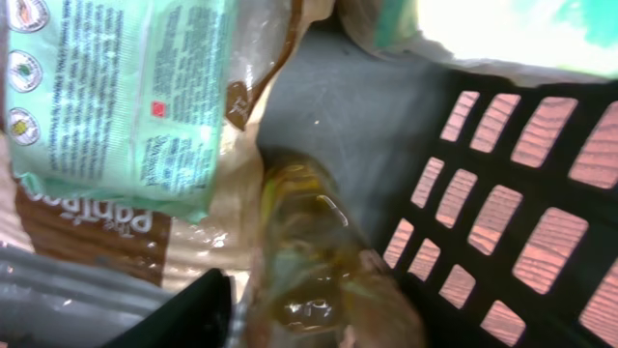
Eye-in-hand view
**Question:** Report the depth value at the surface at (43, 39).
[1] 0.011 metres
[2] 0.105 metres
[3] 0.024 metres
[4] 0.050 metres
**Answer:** 2

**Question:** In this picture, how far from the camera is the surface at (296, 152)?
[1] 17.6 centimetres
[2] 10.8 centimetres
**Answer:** 1

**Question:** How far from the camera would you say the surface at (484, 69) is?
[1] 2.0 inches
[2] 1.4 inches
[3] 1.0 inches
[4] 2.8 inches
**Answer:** 4

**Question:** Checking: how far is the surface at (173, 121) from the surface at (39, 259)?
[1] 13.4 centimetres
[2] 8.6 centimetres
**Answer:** 1

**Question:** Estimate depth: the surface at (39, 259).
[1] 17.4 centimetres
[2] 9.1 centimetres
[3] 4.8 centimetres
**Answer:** 1

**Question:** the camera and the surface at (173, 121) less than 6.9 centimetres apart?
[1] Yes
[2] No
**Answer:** 2

